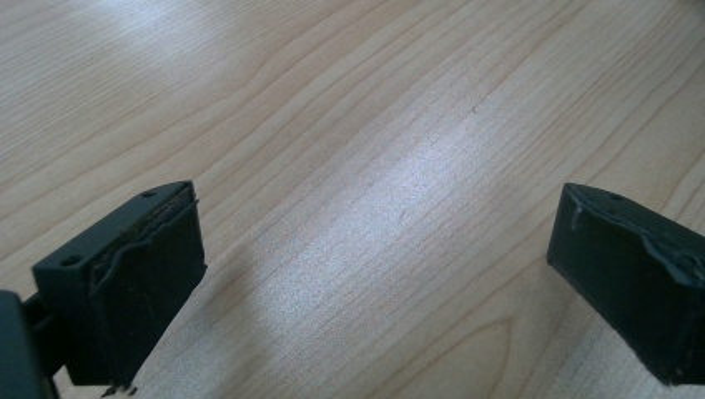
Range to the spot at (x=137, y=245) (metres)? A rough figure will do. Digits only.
0.07
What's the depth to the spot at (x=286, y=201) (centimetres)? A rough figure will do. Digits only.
12
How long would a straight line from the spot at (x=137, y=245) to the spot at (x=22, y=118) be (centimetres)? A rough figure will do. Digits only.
12
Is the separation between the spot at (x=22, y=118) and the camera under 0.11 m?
no
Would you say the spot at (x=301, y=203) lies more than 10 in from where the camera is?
no
